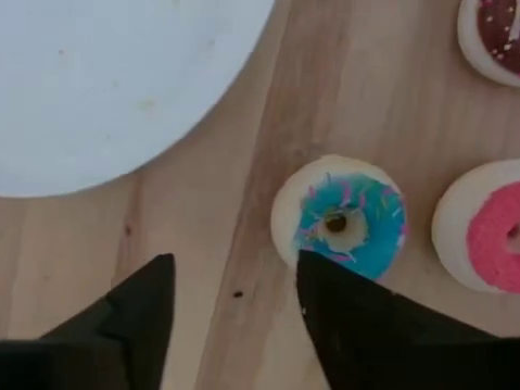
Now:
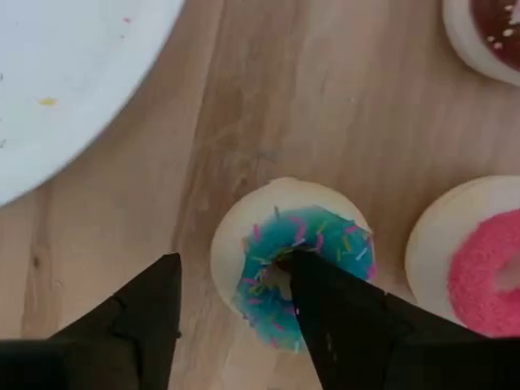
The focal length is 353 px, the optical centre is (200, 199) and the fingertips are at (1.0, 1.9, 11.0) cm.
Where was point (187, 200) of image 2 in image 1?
[251, 181]
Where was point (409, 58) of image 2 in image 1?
[431, 68]
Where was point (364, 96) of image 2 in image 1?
[395, 98]
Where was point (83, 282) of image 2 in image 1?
[164, 248]
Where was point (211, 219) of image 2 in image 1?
[270, 197]
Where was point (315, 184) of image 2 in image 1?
[358, 160]
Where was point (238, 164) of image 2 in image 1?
[293, 154]
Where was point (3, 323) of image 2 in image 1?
[97, 279]
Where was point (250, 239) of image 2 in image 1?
[306, 197]
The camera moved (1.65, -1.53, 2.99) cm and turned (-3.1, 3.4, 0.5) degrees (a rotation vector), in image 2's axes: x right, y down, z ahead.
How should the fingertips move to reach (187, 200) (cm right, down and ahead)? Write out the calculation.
Same point in image 1: (251, 181)
Lens distortion: small
Corrected for the turn = (251, 181) rotated by (3.1, -3.4, -0.5) degrees = (230, 162)
Disparity in x = 230 - 187 = 43 px
Pixels from centre = 230 - 200 = 30 px
Depth = (focal length × move right - pixels from centre × move ahead) / disparity = (353 × 1.65 - 30 × 2.99) / 43 = (582.45 - 89.7) / 43 = 492.75 / 43 = 11.5 cm
Right of the camera = (x - centre x) × depth / focal length = (187 - 200) × 11.5 / 353 = -0.4 cm
Down from the camera = (y - centre y) × depth / focal length = (200 - 199) × 11.5 / 353 = 0.0 cm
Offset = (right, down, depth) - fingertips = (-0.4, 0.0, 11.5) - (1.0, 1.9, 11.0) = (-1.4, -1.9, 0.5) cm
Would the fingertips close on that exact spot? maybe
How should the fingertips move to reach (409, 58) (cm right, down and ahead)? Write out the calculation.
Same point in image 1: (431, 68)
Lens distortion: small
Corrected for the turn = (431, 68) rotated by (3.1, -3.4, -0.5) degrees = (406, 49)
Disparity in y = 49 - 58 = -9 px, too small to triangulate
Depth ≈ 10.3 cm
Right of the camera = (x - centre x) × depth / focal length = (409 - 200) × 10.3 / 353 = 6.1 cm
Down from the camera = (y - centre y) × depth / focal length = (58 - 199) × 10.3 / 353 = -4.1 cm
Offset = (right, down, depth) - fingertips = (6.1, -4.1, 10.3) - (1.0, 1.9, 11.0) = (5.1, -6.0, -0.7) cm
Would the fingertips close on that exact spot? no
